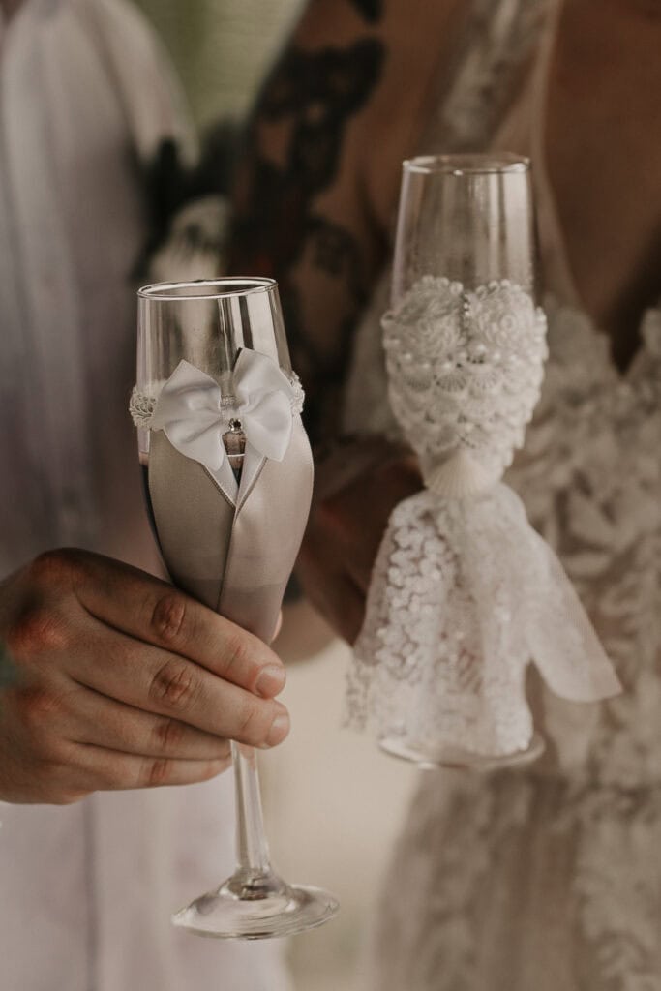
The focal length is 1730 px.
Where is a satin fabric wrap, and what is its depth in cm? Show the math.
Location: (230, 531)
Edge pixels: (165, 435), (267, 641)
Size in pixels = √((267 - 165)² + (641 - 435)²) = 230 px
Real size ≈ 7.7 cm
Depth = focal length × real size / size in pixels = 1730 × 7.7 / 230 = 57.9 cm
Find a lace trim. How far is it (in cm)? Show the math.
Location: (465, 371)
Edge pixels: (445, 492), (461, 284)
Size in pixels = √((461 - 445)² + (492 - 284)²) = 209 px
Real size ≈ 8.0 cm
Depth = focal length × real size / size in pixels = 1730 × 8.0 / 209 = 66.2 cm
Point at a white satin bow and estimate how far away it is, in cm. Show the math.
Location: (214, 417)
Edge pixels: (152, 418), (291, 403)
Size in pixels = √((291 - 152)² + (418 - 403)²) = 140 px
Real size ≈ 4.6 cm
Depth = focal length × real size / size in pixels = 1730 × 4.6 / 140 = 56.8 cm
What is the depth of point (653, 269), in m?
0.859
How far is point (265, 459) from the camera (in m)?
0.573
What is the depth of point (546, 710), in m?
0.836
